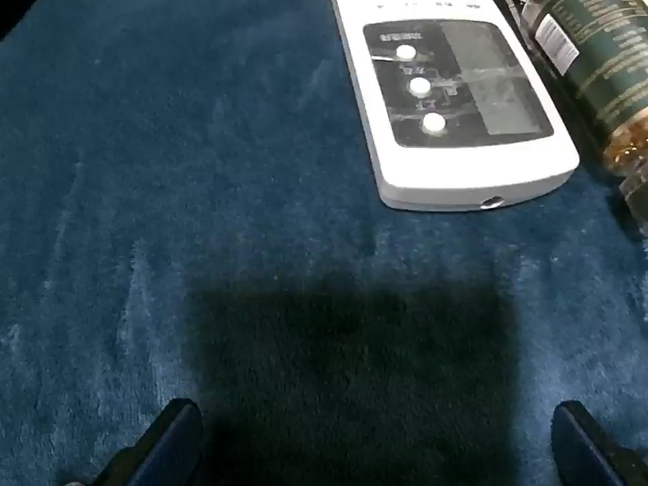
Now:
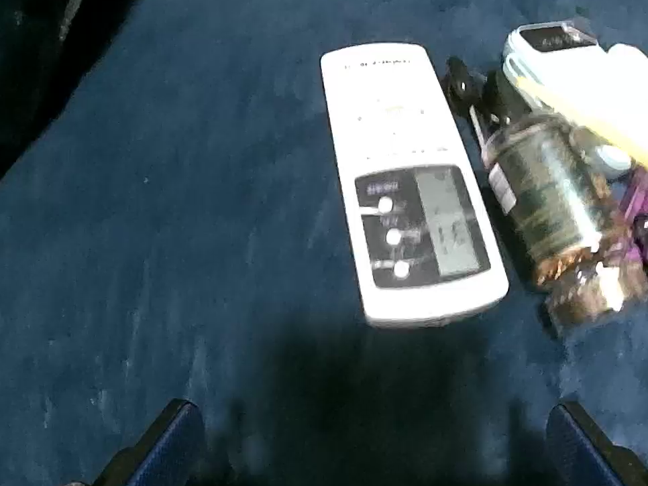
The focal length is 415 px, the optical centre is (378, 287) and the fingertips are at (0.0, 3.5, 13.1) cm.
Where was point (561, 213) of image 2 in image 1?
[640, 61]
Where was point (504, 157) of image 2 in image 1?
[555, 5]
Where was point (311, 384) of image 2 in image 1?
[297, 305]
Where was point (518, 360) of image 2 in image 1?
[592, 267]
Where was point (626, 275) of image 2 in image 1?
out of view
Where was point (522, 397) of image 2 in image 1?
[601, 319]
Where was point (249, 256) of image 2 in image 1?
[215, 126]
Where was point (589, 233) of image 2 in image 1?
out of view
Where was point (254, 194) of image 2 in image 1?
[228, 58]
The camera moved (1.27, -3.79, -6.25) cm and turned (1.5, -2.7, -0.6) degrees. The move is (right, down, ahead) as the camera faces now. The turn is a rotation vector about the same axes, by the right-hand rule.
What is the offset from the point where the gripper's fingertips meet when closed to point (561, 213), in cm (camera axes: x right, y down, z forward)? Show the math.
In image 1: (640, 61)
Lens distortion: too large to triangulate
Depth ≈ 16.1 cm
Right of the camera ≈ 7.7 cm
Down from the camera ≈ -3.1 cm
From the fingertips = (right, down, depth) − fingertips = (7.7, -3.1, 16.1) − (0.0, 3.5, 13.1) = (7.7, -6.6, 3.0) cm
Between the fingers? no
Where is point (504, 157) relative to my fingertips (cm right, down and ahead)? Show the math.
In image 1: (555, 5)
Lens distortion: too large to triangulate
Depth ≈ 17.7 cm
Right of the camera ≈ 5.7 cm
Down from the camera ≈ -6.0 cm
From the fingertips = (right, down, depth) − fingertips = (5.7, -6.0, 17.7) − (0.0, 3.5, 13.1) = (5.7, -9.5, 4.6) cm
Between the fingers? no
